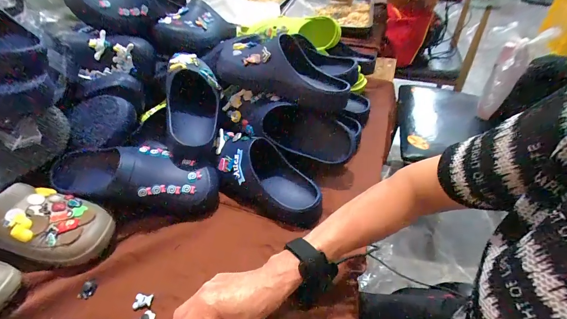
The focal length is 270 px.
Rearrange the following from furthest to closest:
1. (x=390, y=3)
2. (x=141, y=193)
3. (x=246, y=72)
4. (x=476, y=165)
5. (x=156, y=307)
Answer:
(x=390, y=3), (x=246, y=72), (x=141, y=193), (x=156, y=307), (x=476, y=165)

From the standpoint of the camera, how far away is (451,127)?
2.928 feet

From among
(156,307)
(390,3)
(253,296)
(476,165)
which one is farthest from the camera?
(390,3)

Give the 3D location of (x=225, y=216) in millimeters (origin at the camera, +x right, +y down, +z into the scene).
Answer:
(-104, 102, 496)

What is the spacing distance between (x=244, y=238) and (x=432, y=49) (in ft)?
4.680

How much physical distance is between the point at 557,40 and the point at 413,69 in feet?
2.000

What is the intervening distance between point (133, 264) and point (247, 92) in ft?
1.215

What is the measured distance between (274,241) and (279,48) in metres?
0.346

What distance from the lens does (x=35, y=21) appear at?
1.737 ft

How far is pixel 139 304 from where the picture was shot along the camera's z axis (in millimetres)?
390

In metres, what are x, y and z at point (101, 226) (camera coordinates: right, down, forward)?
(-0.289, 0.106, 0.435)

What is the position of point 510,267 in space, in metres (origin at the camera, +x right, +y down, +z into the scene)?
(0.175, 0.083, 0.210)

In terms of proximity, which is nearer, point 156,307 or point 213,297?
point 213,297

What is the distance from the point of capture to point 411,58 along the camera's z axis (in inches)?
57.84

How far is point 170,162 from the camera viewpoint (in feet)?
1.633

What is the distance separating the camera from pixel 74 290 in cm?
41.3

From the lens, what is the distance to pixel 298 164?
534 mm

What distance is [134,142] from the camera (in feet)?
1.886

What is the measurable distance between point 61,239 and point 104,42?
0.438 m

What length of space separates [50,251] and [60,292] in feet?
0.206

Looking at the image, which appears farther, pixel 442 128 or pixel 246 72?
pixel 442 128

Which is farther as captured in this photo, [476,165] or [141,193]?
[141,193]

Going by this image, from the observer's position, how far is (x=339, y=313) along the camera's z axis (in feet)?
1.243
